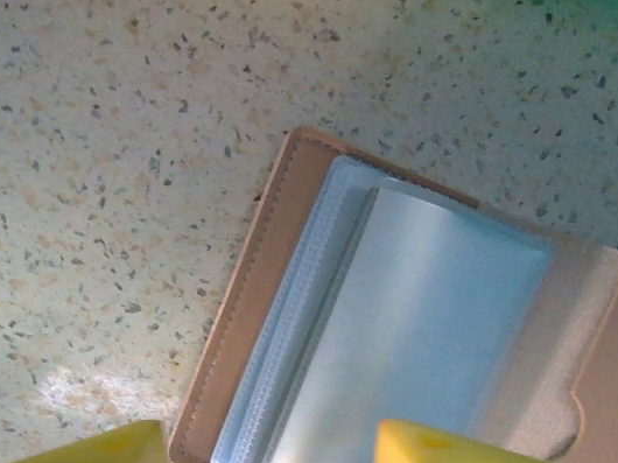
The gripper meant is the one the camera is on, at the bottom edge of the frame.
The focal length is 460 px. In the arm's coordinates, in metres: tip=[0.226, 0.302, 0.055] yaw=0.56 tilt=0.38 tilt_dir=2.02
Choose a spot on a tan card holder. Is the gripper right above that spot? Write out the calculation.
Tan card holder: pixel (582, 310)
Going straight down, the gripper lands at: (264, 385)
Error right in the image ≈ 0.097 m
Error up in the image ≈ 0.018 m
Image right, in the arm's axes = (cos(yaw), sin(yaw)) = (cos(0.56), sin(0.56)) = (0.847, 0.531)
Image up, in the arm's axes = (-sin(yaw), cos(yaw)) = (-0.531, 0.847)
Move = error right * image right + error up * image up = 0.097 * (0.847, 0.531) + 0.018 * (-0.531, 0.847) = (0.073, 0.067) m
New position = tip + move = (0.226, 0.302) + (0.073, 0.067) = (0.299, 0.369) m
Length of the move = sqrt(0.073^2 + 0.067^2) = 0.099 m
Lined up (within 0.02 m)? 0.099 >= 0.02, so no
